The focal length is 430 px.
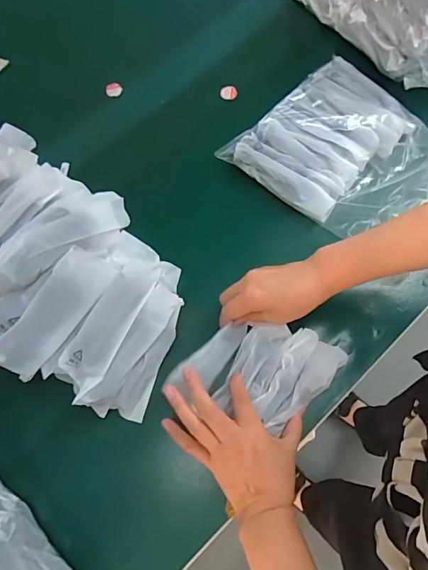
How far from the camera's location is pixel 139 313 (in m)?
0.48

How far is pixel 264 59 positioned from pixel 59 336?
514mm

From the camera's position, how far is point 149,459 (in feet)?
2.66

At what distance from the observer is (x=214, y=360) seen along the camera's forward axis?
0.48 meters

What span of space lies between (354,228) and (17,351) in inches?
16.71

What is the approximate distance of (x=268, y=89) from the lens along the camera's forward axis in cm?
64.3

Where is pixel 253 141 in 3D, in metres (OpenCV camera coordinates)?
(0.054, -0.193, 0.584)

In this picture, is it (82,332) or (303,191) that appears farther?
(303,191)

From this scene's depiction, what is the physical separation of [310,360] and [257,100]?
1.305 feet

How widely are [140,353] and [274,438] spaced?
0.17 meters

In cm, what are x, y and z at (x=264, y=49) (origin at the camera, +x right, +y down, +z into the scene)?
(8.1, -37.4, 68.5)

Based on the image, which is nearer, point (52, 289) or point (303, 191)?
point (52, 289)

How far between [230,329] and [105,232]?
6.76 inches

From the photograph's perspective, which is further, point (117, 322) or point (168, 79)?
point (168, 79)

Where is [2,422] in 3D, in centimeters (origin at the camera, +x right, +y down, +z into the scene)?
(-36.2, 23.6, 76.4)

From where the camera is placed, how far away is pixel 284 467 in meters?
0.43

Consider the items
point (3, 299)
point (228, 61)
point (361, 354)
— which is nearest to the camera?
point (3, 299)

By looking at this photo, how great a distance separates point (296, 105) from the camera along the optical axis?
59.2 centimetres

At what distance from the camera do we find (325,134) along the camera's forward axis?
1.868 ft

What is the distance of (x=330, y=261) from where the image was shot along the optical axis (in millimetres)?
435

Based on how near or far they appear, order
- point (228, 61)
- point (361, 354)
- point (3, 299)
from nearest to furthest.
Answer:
point (3, 299) → point (361, 354) → point (228, 61)

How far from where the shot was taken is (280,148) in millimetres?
573

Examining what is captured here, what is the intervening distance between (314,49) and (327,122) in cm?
20.5
